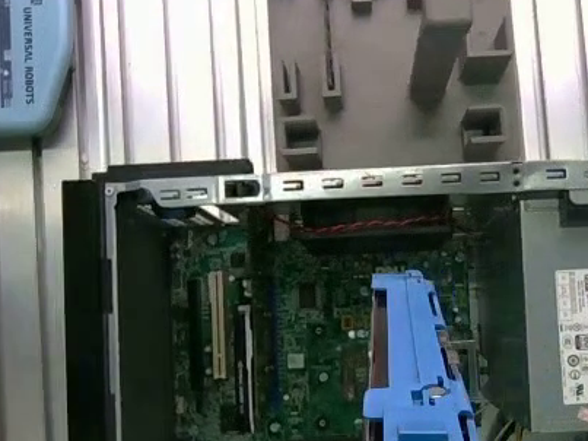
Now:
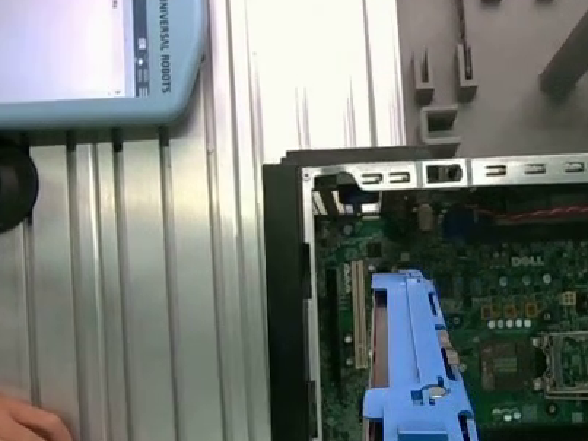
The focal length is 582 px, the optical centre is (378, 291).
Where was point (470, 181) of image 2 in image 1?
[268, 196]
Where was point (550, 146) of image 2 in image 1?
[419, 156]
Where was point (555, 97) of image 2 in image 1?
[424, 106]
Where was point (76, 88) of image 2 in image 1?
out of view
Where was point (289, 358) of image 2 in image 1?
[87, 372]
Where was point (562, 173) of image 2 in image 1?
[360, 187]
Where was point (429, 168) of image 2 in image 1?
[228, 184]
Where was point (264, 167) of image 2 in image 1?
[64, 183]
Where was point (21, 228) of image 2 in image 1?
out of view
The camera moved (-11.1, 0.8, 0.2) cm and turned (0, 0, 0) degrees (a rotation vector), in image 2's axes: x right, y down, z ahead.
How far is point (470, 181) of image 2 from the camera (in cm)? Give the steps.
In image 1: (268, 196)
Lens distortion: small
Without the rotation = (268, 196) rotated by (0, 0, 0) degrees = (268, 196)
Disparity in x = 268 − 470 = -202 px
Pixels from centre = 268 − 378 = -110 px
Depth = (focal length × move right − pixels from centre × move ahead) / disparity = (582 × (-11.1) − (-110) × 0.2) / (-202) = (-6460.2 − (-22)) / (-202) = -6438.2 / (-202) = 31.9 cm
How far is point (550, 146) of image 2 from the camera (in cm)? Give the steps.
In image 1: (419, 156)
Lens distortion: small
Without the rotation = (419, 156) rotated by (0, 0, 0) degrees = (419, 156)
Disparity in x = 419 − 550 = -131 px
Pixels from centre = 419 − 378 = 41 px
Depth = (focal length × move right − pixels from centre × move ahead) / disparity = (582 × (-11.1) − 41 × 0.2) / (-131) = (-6460.2 − 8.2) / (-131) = -6468.4 / (-131) = 49.4 cm
